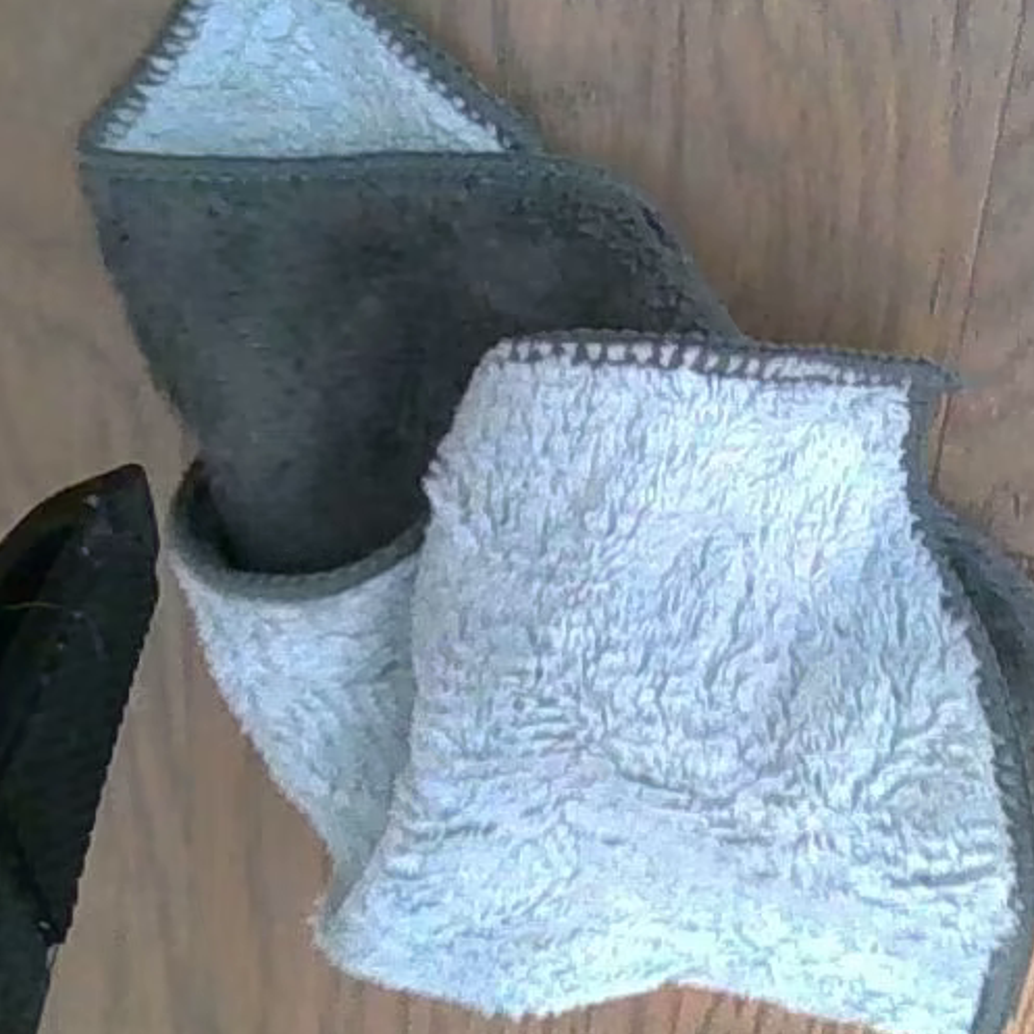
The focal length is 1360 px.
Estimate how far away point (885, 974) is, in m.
0.19
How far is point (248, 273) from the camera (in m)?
0.19
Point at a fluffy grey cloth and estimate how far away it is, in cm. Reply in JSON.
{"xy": [654, 685], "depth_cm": 16.8}
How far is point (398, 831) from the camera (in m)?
0.19
